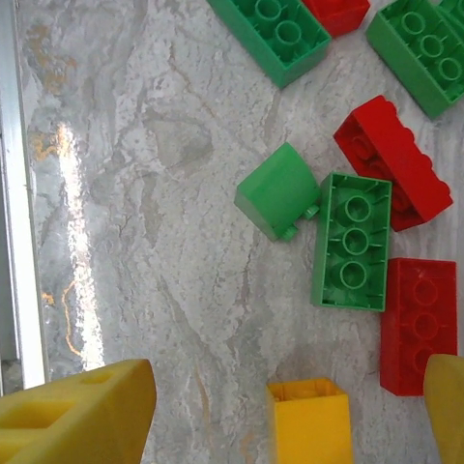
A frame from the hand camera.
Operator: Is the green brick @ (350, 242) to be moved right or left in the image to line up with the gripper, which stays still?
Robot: Left.
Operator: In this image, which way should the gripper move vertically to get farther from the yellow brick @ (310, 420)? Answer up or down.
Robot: Up.
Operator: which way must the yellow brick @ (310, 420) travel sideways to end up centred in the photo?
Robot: Left.
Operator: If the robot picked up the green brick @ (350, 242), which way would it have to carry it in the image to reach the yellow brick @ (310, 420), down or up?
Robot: Down.
